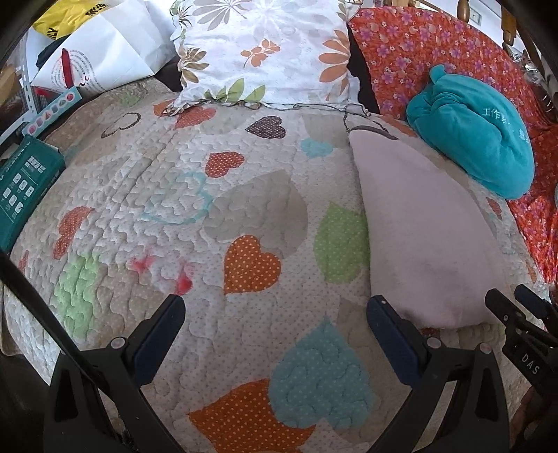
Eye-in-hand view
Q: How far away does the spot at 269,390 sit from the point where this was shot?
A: 13.0 cm
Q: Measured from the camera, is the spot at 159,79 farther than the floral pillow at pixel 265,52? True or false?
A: True
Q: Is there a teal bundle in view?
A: Yes, a teal bundle of fabric is at the upper right.
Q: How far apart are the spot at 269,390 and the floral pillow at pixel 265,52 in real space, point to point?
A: 52.4 cm
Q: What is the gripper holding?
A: The gripper doesn't appear to be holding anything.
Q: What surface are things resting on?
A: A patterned quilt, likely on a bed.
